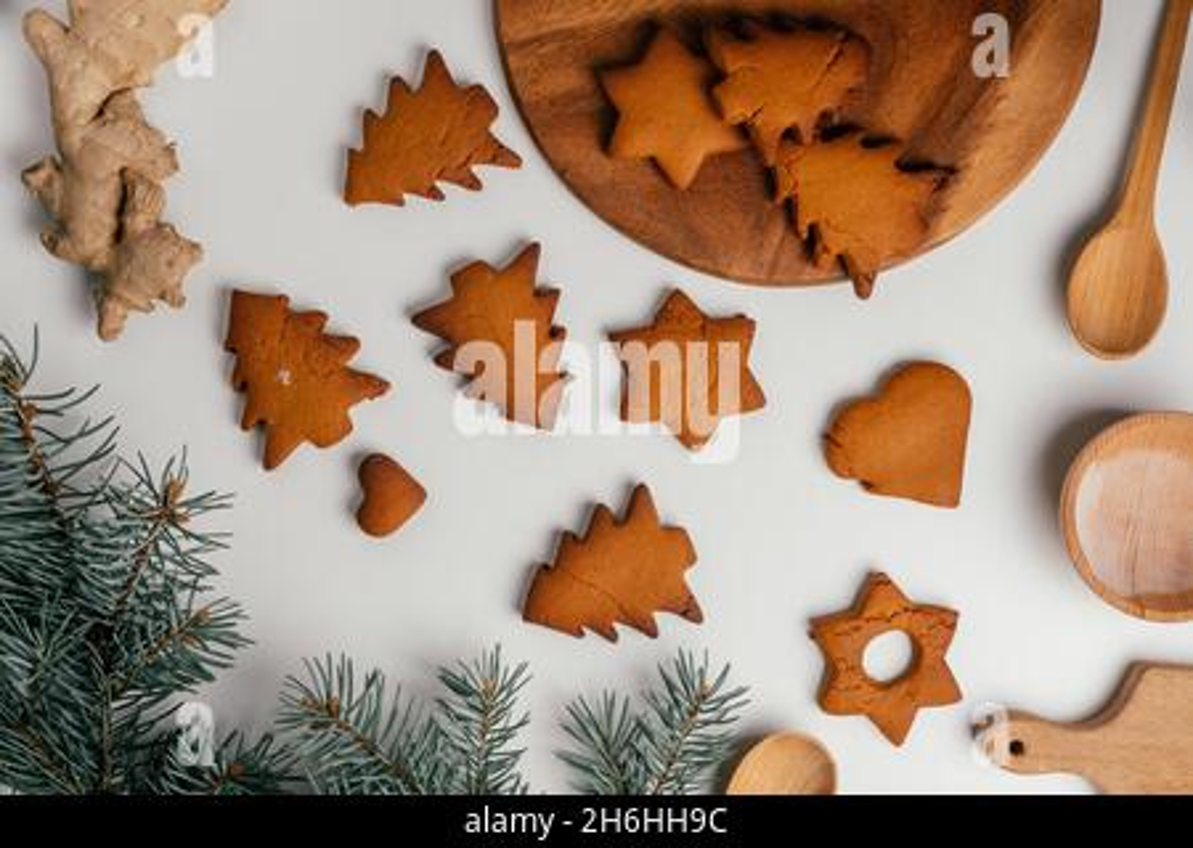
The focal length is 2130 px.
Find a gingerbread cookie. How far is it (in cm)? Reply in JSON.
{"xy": [505, 337], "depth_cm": 91.2}
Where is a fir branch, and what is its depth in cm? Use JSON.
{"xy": [656, 735], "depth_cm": 91.0}
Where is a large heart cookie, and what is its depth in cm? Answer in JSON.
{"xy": [908, 438], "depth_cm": 91.4}
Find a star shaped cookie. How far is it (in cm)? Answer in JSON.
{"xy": [862, 634], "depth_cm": 92.7}
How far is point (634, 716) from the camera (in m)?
0.931
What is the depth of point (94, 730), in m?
0.831
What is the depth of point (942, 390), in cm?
91.0
